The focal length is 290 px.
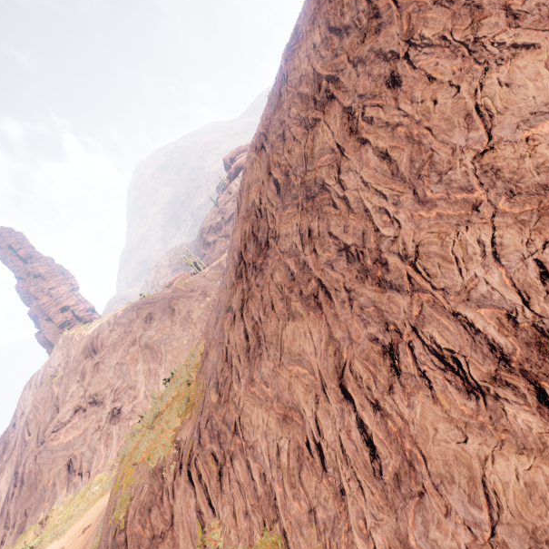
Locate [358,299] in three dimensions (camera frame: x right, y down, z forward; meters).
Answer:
(1.23, 0.37, 4.26)

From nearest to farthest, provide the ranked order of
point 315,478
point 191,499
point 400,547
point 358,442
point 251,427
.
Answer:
point 400,547 < point 358,442 < point 315,478 < point 251,427 < point 191,499

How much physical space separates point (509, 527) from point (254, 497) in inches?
145

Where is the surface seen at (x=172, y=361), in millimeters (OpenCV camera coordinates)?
(-7699, 6591, 21766)

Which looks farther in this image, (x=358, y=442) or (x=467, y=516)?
(x=358, y=442)

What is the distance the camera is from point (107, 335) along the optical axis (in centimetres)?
2489

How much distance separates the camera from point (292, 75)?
7138 millimetres

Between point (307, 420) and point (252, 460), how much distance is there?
1.51m

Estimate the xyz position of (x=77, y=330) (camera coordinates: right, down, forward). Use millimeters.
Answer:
(-21711, 6204, 31550)

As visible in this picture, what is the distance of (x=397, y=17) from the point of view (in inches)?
178

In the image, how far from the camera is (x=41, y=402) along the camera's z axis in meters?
26.5

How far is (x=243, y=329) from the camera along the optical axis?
6584mm

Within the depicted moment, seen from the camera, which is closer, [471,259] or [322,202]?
[471,259]

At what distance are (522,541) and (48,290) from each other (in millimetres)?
67768

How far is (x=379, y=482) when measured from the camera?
3323 millimetres

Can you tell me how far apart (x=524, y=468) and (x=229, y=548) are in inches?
183

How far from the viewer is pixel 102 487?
16.0 meters

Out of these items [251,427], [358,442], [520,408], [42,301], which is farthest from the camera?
[42,301]

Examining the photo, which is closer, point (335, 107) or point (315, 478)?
point (315, 478)

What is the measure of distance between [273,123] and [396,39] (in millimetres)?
3949

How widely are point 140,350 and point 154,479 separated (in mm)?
18720

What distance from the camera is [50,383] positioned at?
27.8 meters

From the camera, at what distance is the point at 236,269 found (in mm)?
8210
